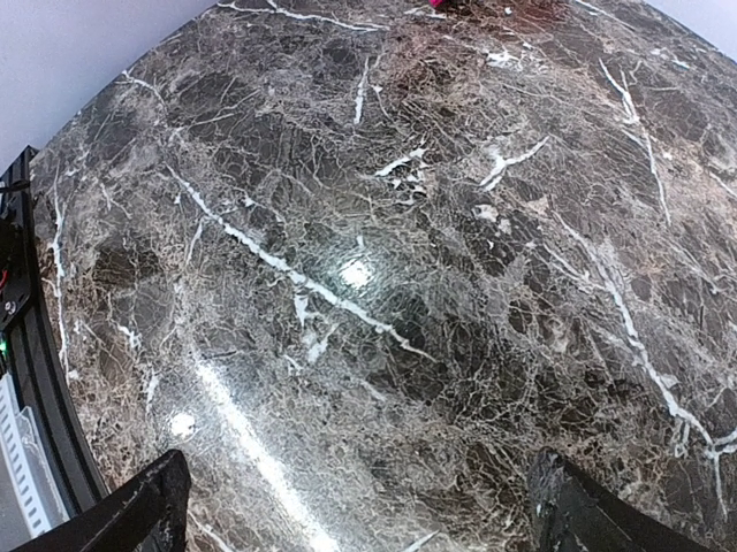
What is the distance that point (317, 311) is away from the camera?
0.238 m

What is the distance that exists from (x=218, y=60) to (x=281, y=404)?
36.4 cm

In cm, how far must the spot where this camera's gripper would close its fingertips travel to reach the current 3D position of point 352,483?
12.0

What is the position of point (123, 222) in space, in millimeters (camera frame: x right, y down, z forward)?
(-209, -49, 307)

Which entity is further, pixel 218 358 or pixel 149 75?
pixel 149 75

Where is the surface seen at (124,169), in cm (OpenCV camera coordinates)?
(-23.2, -10.7, 33.6)

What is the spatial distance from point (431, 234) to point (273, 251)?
0.104 metres

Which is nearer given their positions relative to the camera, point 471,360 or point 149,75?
point 471,360

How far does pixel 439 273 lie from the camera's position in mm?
231

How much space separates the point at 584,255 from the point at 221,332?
9.27 inches

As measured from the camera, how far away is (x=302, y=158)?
286 mm

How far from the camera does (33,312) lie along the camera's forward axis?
0.978 feet

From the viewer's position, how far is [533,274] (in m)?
0.218

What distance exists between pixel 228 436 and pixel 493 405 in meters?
0.156

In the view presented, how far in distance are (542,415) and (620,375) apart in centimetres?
5.2

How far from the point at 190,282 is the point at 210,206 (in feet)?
0.206

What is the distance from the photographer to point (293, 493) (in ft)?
0.655

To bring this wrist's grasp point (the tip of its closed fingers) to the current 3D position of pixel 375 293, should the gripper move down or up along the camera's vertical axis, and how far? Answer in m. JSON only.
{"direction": "up", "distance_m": 0.042}

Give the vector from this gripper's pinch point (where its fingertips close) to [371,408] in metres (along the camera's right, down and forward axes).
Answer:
(0.007, 0.021, 0.116)

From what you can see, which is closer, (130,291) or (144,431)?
(144,431)

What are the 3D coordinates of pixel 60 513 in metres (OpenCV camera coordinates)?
(-0.240, 0.191, 0.215)

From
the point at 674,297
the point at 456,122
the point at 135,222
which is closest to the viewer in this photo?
the point at 674,297

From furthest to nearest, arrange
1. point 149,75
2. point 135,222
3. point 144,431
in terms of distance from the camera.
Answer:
point 149,75 → point 135,222 → point 144,431

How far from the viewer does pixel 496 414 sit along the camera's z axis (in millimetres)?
194

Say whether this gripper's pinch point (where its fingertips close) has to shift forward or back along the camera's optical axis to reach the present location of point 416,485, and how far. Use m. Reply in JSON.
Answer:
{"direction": "forward", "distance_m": 0.096}

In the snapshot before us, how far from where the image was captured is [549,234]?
224 mm

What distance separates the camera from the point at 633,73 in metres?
0.257
